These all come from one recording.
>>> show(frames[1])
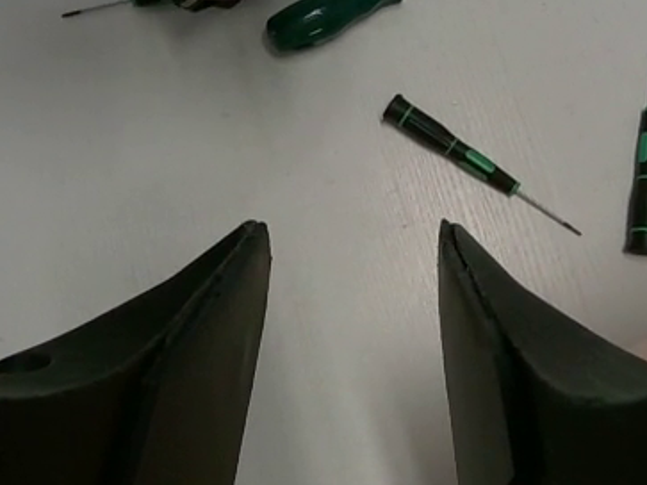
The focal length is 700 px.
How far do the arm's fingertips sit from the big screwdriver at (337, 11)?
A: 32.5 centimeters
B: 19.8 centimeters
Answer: A
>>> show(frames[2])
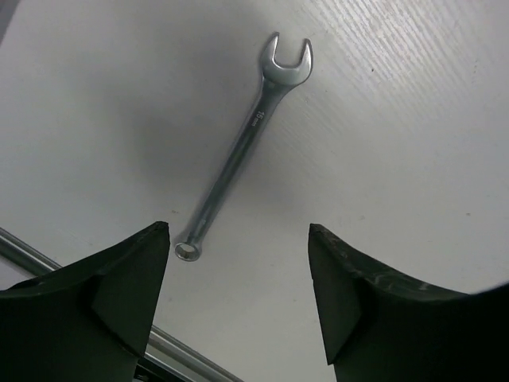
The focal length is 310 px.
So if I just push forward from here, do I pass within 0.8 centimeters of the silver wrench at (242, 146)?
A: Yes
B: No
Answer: B
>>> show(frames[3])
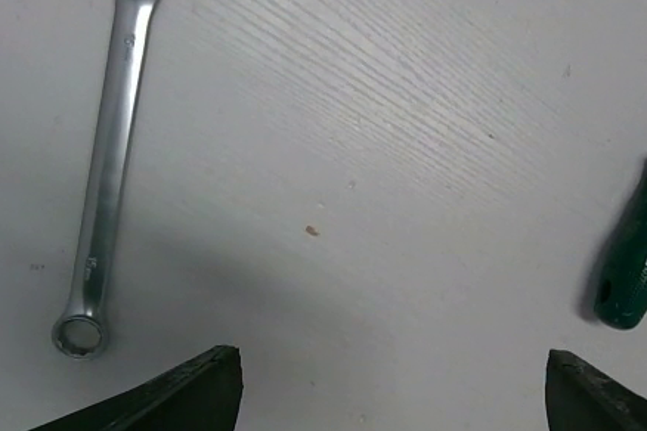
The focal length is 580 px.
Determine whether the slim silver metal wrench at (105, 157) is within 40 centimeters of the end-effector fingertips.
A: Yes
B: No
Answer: A
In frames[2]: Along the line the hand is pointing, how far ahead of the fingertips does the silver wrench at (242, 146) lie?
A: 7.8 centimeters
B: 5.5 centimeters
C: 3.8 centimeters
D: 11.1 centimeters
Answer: A
